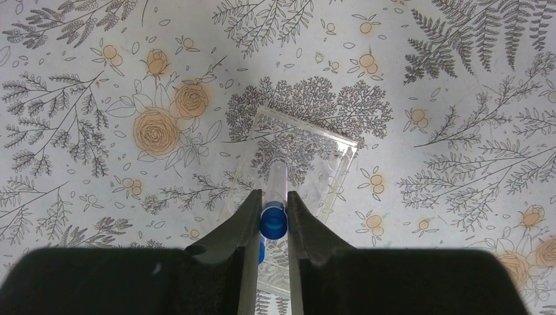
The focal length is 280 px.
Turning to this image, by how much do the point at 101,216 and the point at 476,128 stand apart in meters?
0.326

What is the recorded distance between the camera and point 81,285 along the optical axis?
0.031 m

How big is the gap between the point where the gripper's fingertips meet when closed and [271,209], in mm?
26

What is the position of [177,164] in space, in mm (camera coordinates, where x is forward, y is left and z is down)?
(237, 86, 3)

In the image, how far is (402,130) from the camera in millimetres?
227

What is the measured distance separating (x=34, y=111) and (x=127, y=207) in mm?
109

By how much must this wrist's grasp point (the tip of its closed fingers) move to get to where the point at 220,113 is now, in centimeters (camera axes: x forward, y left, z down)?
(7.9, 4.6, -5.7)

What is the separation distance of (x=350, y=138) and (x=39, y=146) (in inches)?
10.34

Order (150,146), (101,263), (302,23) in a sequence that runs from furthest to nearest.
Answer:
(150,146)
(302,23)
(101,263)

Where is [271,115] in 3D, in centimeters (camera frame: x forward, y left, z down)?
(22.7, 0.7, -3.6)

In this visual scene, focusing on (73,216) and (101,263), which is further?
(73,216)

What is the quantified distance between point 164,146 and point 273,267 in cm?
14.1

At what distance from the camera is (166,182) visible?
9.47 inches

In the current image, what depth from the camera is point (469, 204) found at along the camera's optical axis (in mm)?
236

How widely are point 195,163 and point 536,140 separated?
279 millimetres

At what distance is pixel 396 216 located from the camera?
9.46 inches

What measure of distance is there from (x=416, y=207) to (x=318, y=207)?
8.3cm

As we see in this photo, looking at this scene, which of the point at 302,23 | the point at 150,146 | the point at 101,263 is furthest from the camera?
the point at 150,146

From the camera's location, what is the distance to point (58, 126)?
234mm

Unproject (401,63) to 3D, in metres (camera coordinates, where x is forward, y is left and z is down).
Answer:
(0.217, -0.095, -0.075)

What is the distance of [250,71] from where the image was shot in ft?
0.727

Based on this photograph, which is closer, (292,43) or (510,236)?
(292,43)

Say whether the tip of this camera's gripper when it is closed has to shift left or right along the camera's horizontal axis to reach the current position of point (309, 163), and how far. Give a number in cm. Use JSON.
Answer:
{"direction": "right", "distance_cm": 2.7}

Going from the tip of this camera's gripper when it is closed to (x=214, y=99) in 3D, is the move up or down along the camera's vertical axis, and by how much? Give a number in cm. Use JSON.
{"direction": "up", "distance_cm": 6.8}

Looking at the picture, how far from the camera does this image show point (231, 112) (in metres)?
0.228

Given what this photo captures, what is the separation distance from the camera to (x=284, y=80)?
222mm

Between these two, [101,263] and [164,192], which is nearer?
[101,263]
